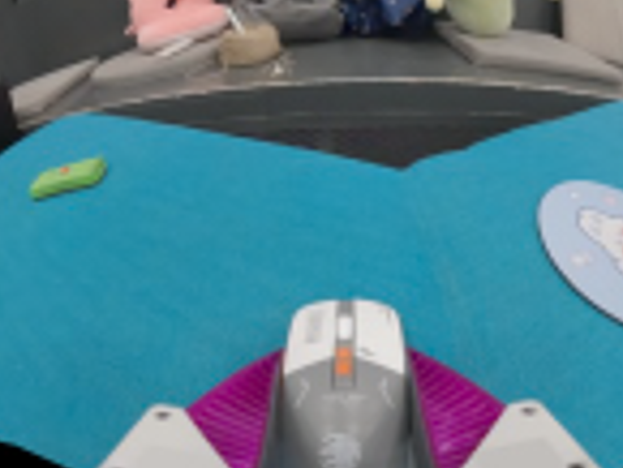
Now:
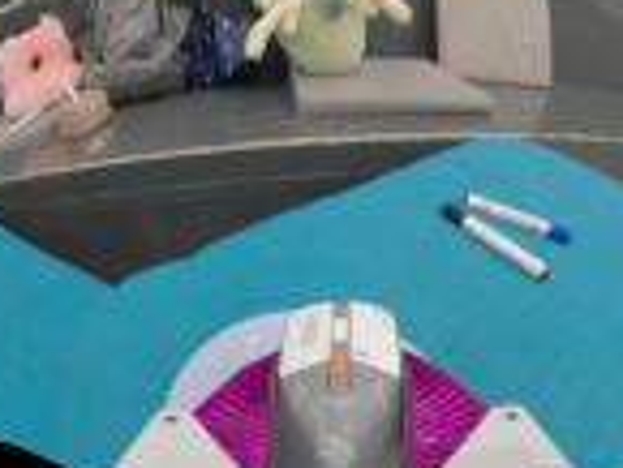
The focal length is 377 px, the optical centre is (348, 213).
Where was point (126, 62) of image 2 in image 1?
[288, 3]
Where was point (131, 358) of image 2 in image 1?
[473, 210]
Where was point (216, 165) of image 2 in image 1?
[421, 94]
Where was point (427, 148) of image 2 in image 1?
[587, 101]
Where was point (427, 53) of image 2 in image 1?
[551, 29]
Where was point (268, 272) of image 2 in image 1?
[543, 160]
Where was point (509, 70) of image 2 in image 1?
[618, 52]
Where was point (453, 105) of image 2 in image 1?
[594, 72]
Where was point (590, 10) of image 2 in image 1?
out of view
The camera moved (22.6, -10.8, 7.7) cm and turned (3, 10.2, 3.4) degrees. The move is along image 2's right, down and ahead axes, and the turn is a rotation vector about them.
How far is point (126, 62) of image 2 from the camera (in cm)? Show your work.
In image 1: (288, 3)
Lens distortion: too large to triangulate
Depth by eye ~ 78.5 cm
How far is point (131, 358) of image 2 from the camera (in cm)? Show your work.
In image 1: (473, 210)
Lens distortion: too large to triangulate
Depth by eye ~ 24.9 cm
